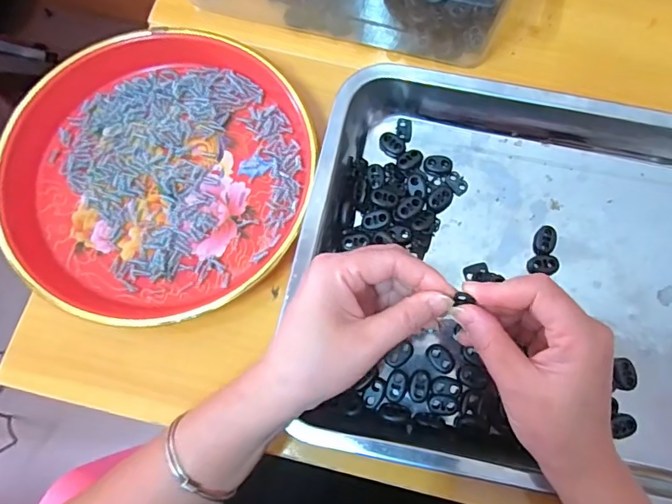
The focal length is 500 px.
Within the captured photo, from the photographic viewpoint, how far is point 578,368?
23.2cm

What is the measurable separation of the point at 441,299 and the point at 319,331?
2.73 inches

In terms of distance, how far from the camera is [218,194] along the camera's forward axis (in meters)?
0.395

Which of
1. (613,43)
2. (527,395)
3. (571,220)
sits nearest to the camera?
(527,395)

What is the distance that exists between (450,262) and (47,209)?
303 millimetres

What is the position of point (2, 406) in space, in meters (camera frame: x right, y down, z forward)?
(-0.523, 0.249, 0.901)

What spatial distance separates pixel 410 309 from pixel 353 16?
27.2cm

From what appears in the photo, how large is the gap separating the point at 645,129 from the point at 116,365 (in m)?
0.416

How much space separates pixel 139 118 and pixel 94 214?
82 mm

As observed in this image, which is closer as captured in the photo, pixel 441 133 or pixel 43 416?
pixel 441 133

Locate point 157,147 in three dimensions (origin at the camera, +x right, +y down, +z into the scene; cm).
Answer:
(-13.2, -8.1, 40.8)

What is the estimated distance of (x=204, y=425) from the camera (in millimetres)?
280

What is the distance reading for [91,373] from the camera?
37.1 cm

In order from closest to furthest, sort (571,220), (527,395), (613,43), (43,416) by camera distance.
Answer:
(527,395) → (571,220) → (613,43) → (43,416)

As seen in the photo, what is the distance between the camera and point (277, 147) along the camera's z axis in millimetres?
397

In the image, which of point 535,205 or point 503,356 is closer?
point 503,356

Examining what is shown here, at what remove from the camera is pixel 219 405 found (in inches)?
11.16

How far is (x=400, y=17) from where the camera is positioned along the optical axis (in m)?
0.406

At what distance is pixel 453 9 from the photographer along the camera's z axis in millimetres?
397

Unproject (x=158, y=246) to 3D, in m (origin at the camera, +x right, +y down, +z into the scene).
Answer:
(-0.123, -0.005, 0.384)

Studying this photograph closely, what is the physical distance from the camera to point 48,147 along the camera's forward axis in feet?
1.369

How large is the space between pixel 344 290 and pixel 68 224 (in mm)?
248

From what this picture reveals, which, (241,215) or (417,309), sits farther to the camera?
(241,215)
